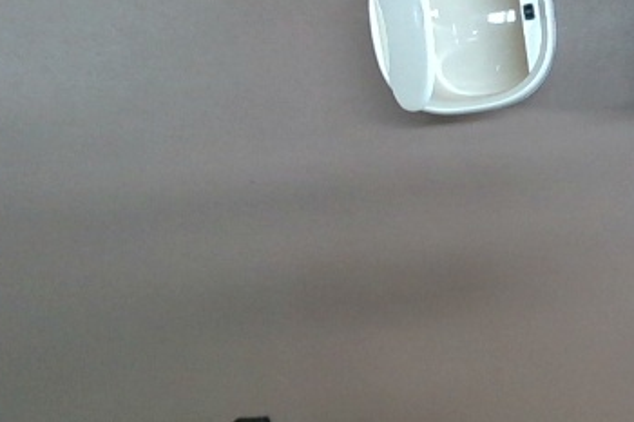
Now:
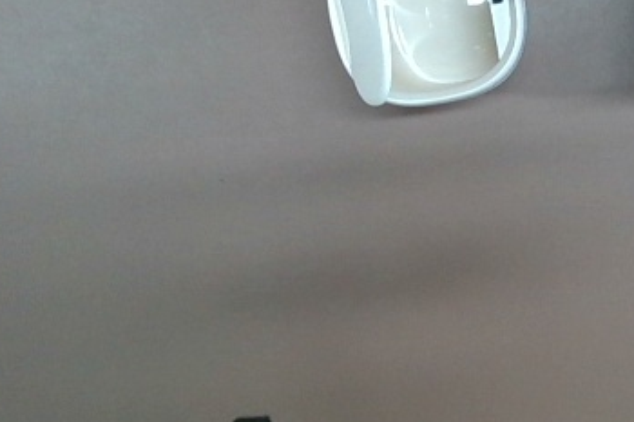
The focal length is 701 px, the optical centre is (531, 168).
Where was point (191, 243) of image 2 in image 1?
[218, 242]
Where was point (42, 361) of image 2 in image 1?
[68, 352]
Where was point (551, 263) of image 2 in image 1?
[566, 272]
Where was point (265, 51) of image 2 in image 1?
[299, 59]
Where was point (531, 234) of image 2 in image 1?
[548, 243]
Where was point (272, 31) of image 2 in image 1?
[307, 40]
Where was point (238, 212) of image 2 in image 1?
[266, 213]
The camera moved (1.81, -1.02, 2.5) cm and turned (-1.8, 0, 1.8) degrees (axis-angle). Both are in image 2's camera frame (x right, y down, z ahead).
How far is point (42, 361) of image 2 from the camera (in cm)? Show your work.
Match in image 1: (68, 352)
Lens distortion: too large to triangulate
Depth ≈ 67.2 cm
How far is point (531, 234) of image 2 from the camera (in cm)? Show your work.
Match in image 1: (548, 243)
Lens distortion: small
With the camera's turn undone = (548, 243) rotated by (1.8, 0, -1.8) degrees = (550, 220)
Parallax in x = 550 − 531 = 19 px
Pixels from centre = 550 − 531 = 19 px
Depth = (focal length × move right − pixels from centre × move ahead) / parallax = (701 × 1.81 − 19 × 2.5) / 19 = (1268.81 − 47.5) / 19 = 1221.31 / 19 = 64.3 cm
